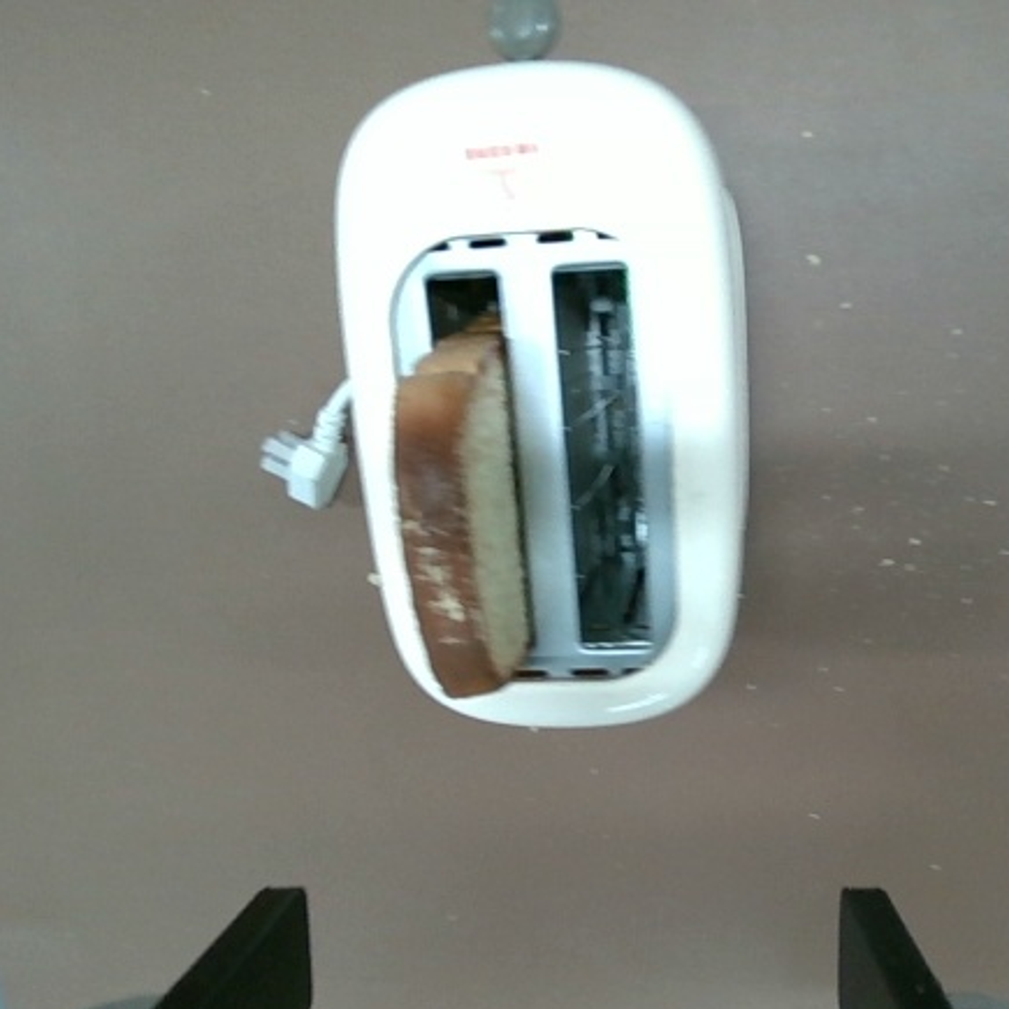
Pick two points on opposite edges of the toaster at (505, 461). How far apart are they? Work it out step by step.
True size ≈ 21.6 cm
Edges: (505, 66), (505, 724)
Size in the image = 724 - 66 = 658 px
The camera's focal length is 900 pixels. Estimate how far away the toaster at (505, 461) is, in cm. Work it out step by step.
Depth = focal length * true size / size in the image = 900 * 21.6 / 658 = 29.5 cm
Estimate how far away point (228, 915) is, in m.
0.568
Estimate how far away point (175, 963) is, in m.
0.584
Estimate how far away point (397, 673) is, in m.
0.507
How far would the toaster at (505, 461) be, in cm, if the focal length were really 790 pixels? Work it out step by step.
Depth = focal length * true size / size in the image = 790 * 21.6 / 658 = 25.9 cm
